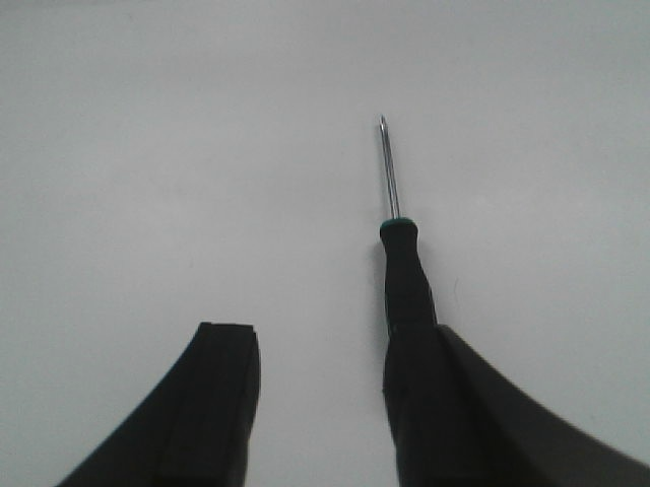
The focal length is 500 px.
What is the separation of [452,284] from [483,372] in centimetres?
23.1

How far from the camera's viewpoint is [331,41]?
16.65 inches

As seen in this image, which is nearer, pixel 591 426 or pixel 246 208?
pixel 591 426

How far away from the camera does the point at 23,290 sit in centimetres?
34.8

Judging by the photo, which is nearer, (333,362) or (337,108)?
(333,362)

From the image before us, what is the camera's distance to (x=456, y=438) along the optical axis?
79 millimetres

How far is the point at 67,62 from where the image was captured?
45.0cm

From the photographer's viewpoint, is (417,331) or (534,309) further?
(534,309)

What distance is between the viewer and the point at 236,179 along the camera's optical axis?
1.215 feet

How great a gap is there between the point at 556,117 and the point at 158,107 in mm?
305

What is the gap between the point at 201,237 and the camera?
1.150 feet

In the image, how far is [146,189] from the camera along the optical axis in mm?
376

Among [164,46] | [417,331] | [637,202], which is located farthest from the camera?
[164,46]

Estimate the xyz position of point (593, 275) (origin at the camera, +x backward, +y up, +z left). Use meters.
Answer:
(-0.305, -0.030, -0.163)

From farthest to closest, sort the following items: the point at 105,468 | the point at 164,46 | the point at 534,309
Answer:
the point at 164,46 > the point at 534,309 > the point at 105,468

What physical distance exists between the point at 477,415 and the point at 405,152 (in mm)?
297

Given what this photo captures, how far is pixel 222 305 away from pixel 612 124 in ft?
0.966

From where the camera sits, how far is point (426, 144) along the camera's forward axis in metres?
0.364

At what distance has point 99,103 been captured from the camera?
422 mm

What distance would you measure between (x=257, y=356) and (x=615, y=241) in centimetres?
28.4

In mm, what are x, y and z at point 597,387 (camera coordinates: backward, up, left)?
(-277, -88, -150)

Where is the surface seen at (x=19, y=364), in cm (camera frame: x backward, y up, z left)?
(-32.3, -8.9, 19.4)

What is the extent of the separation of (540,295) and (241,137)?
239mm
